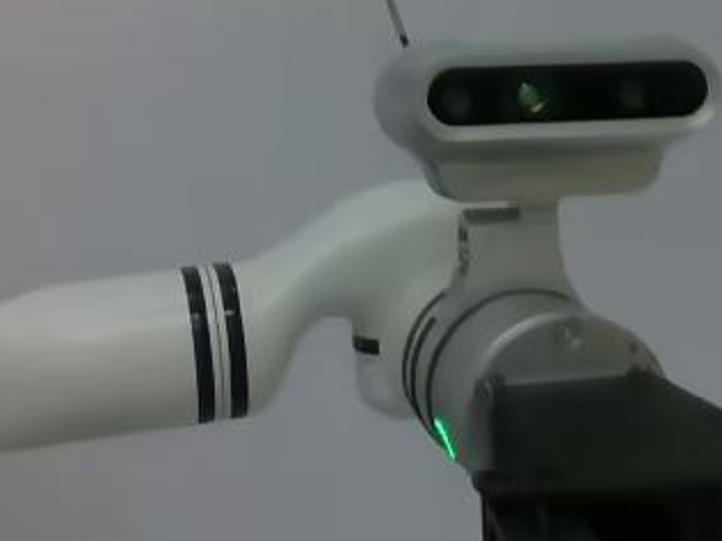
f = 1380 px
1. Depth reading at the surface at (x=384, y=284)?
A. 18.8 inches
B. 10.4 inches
A
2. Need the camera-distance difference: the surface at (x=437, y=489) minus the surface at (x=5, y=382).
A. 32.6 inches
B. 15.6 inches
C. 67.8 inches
B
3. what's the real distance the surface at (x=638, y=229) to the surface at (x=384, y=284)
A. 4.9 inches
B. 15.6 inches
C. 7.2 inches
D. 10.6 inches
B
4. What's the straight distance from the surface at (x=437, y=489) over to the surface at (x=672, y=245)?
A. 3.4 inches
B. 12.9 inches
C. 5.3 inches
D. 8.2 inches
D
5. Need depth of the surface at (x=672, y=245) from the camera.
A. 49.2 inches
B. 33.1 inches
B
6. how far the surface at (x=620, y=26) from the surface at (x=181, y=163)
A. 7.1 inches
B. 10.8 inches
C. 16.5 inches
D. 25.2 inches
B
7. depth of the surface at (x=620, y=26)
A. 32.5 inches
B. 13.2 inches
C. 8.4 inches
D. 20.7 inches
A
